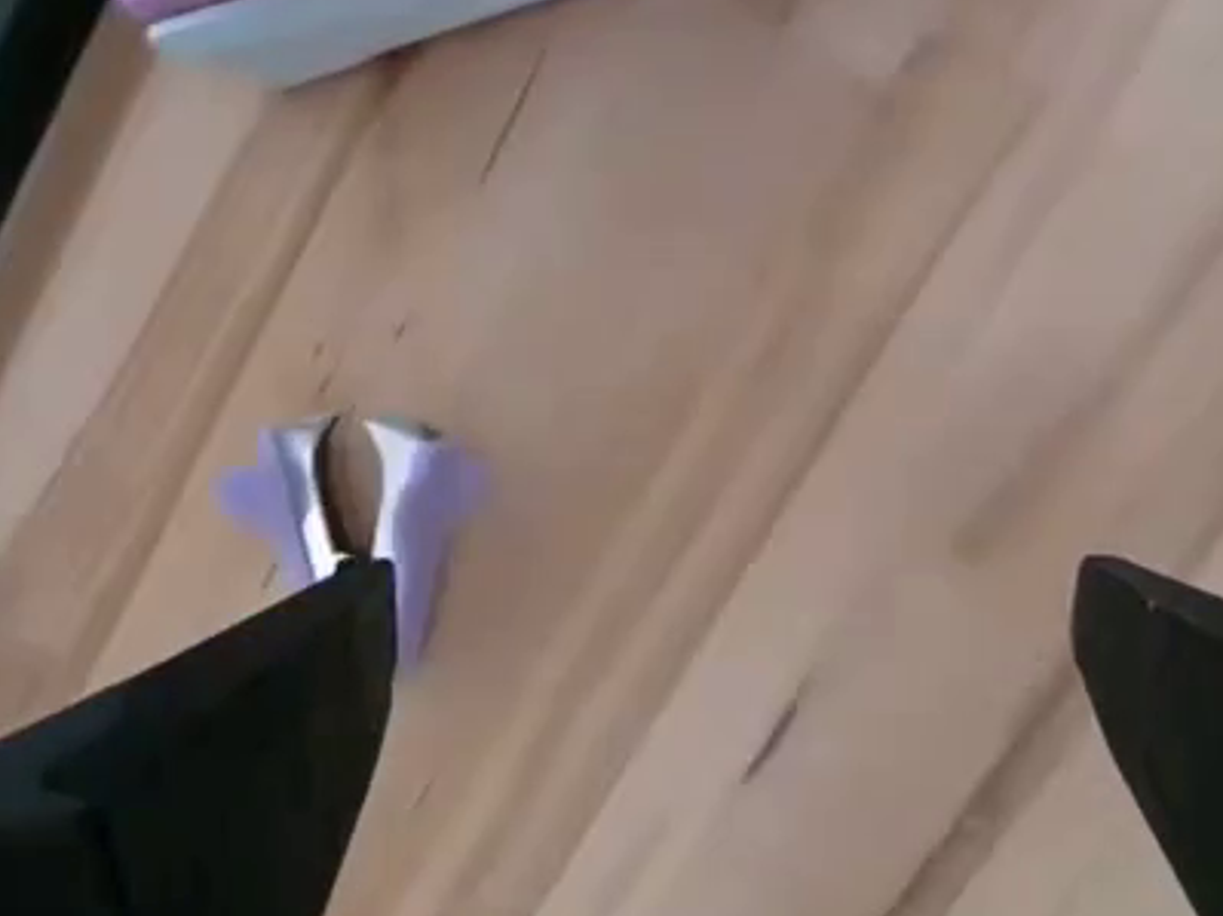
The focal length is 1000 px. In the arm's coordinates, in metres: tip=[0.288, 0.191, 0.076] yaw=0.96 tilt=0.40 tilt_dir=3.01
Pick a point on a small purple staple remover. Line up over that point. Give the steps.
Small purple staple remover: pixel (415, 528)
Where the gripper would land: (796, 537)
Offset right in the image ~ -0.072 m
Offset up in the image ~ 0.002 m
Image right, in the arm's axes = (cos(yaw), sin(yaw)) = (cos(0.96), sin(0.96)) = (0.574, 0.819)
Image up, in the arm's axes = (-sin(yaw), cos(yaw)) = (-0.819, 0.574)
Move = offset right * image right + offset up * image up = -0.072 * (0.574, 0.819) + 0.002 * (-0.819, 0.574) = (-0.043, -0.058) m
Target = tip + move = (0.288, 0.191) + (-0.043, -0.058) = (0.245, 0.133) m
Distance to move = sqrt((-0.043)**2 + (-0.058)**2) = 0.072 m
Already lined up (within 0.02 m)? 0.072 >= 0.02, so no
